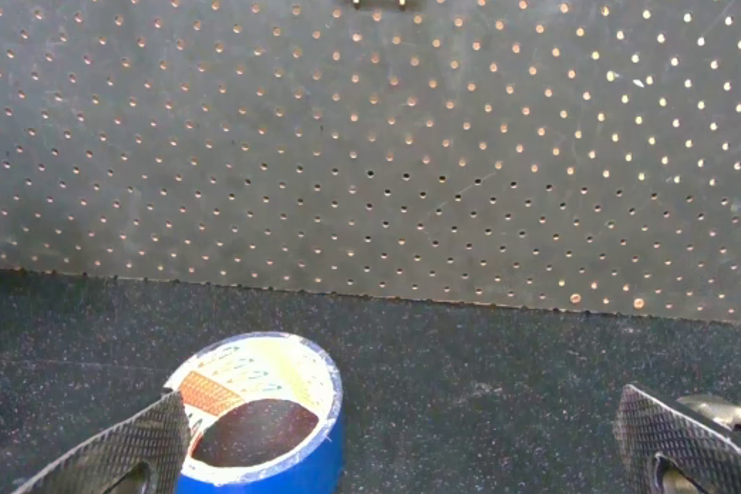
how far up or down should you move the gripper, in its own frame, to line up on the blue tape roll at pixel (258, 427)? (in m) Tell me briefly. Shift 0.142 metres down.
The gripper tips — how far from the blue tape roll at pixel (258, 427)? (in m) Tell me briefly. approx 0.201 metres
